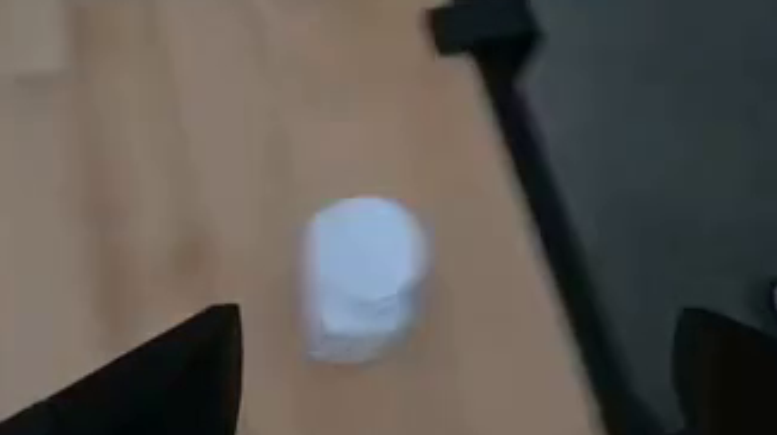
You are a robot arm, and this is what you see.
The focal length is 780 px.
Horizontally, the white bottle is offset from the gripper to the left.
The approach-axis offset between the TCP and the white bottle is 0.152 m.
